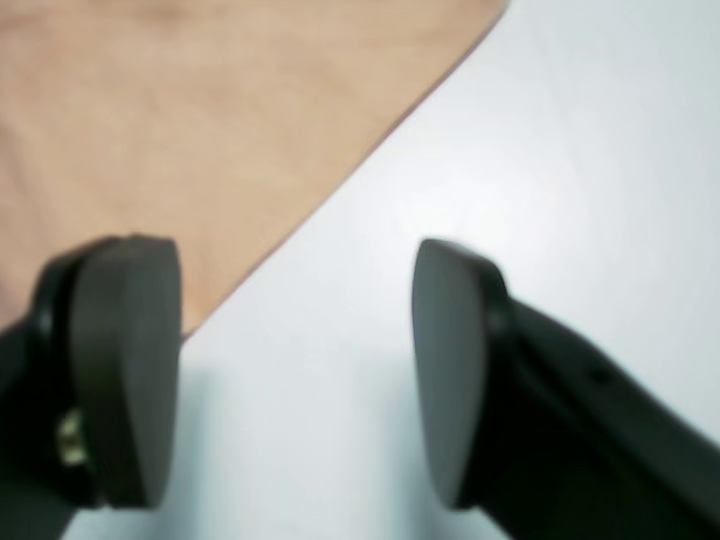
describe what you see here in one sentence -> a gripper's two dark fingers are open over a smooth white surface, with a piece of tan cloth lying at the upper left.
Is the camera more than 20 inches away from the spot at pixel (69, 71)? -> nope
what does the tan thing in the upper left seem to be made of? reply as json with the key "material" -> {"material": "fabric"}
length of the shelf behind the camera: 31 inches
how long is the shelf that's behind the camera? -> the shelf is 31 inches long.
